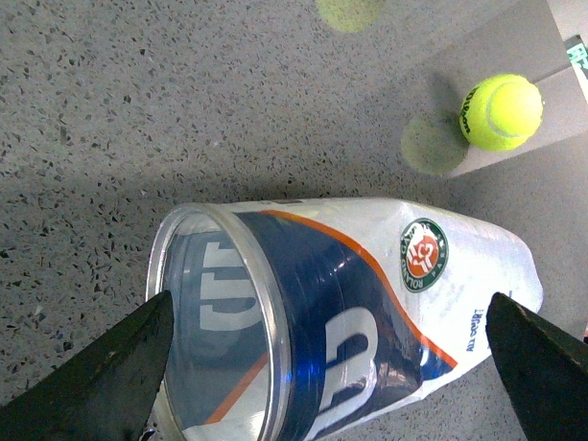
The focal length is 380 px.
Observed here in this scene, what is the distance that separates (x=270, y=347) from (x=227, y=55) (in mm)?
164

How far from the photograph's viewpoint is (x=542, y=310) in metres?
0.404

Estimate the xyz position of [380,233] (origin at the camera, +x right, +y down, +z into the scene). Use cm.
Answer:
(3.2, 0.5, 14.1)

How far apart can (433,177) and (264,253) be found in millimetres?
254

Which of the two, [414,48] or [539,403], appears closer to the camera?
[539,403]

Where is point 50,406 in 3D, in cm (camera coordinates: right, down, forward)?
(-4.0, 3.0, 6.1)

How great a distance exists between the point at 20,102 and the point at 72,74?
0.075 feet

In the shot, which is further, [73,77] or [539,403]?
[73,77]

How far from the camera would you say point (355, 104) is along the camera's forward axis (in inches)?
10.61

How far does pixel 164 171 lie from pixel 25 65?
0.195 feet

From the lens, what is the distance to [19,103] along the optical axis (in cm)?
13.1

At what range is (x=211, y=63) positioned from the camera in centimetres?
19.2

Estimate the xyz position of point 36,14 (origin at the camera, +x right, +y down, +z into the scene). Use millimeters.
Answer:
(-96, -77, 143)

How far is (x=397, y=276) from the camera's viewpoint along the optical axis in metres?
0.140

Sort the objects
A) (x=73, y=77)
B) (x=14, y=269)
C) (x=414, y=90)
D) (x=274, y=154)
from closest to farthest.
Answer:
(x=14, y=269), (x=73, y=77), (x=274, y=154), (x=414, y=90)

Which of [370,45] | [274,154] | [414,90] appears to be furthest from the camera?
[414,90]

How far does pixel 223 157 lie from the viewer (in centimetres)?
18.2

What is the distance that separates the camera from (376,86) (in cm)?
29.5

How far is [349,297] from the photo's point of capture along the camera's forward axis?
0.116m

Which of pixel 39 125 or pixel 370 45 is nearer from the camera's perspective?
pixel 39 125

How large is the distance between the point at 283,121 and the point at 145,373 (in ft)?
0.529

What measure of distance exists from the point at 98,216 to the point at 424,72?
1.068 feet

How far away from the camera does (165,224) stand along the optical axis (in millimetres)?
132
